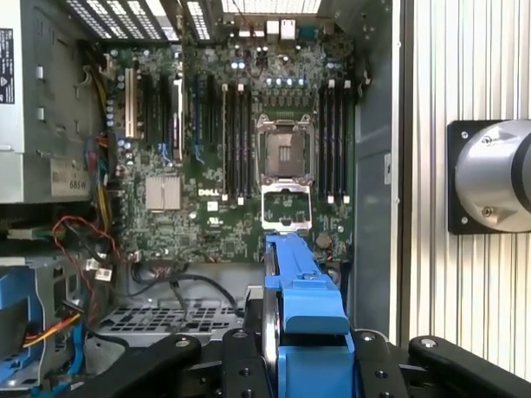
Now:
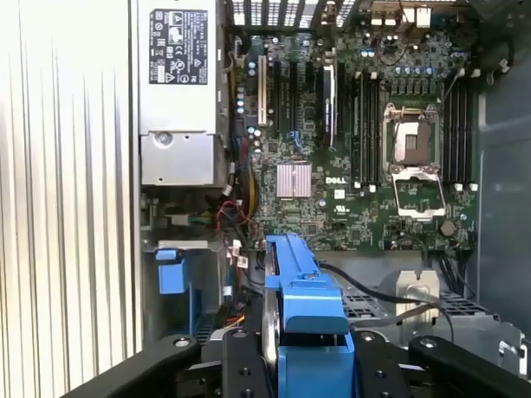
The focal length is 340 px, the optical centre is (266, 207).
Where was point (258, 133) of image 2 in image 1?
[128, 146]
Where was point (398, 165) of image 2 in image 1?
[270, 177]
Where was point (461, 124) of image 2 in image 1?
[336, 135]
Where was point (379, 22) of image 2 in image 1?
[247, 33]
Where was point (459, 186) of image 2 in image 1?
[330, 198]
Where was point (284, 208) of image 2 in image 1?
[157, 220]
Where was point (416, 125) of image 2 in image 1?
[289, 136]
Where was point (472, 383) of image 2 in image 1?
on the gripper
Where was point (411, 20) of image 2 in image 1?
[276, 32]
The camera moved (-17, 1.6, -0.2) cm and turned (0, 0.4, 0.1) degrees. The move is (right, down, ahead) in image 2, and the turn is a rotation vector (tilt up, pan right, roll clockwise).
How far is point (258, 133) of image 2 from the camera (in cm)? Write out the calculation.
Same point in image 1: (128, 146)
Lens distortion: small
With the camera's turn undone = (128, 146) rotated by (0, -0.4, -0.1) degrees = (125, 146)
Shift in x = 125 − 258 = -133 px
Pixels from centre = 125 − 266 = -141 px
Depth = (focal length × move right − pixels from centre × move ahead) / shift = (340 × (-17) − (-141) × (-0.2)) / (-133) = (-5780 − 28.2) / (-133) = -5808.2 / (-133) = 43.7 cm
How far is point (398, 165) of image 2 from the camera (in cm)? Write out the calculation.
Same point in image 1: (270, 177)
Lens distortion: small
With the camera's turn undone = (270, 177) rotated by (0, -0.4, -0.1) degrees = (268, 177)
Shift in x = 268 − 398 = -130 px
Pixels from centre = 268 − 266 = 2 px
Depth = (focal length × move right − pixels from centre × move ahead) / shift = (340 × (-17) − 2 × (-0.2)) / (-130) = (-5780 − (-0.4)) / (-130) = -5779.6 / (-130) = 44.5 cm
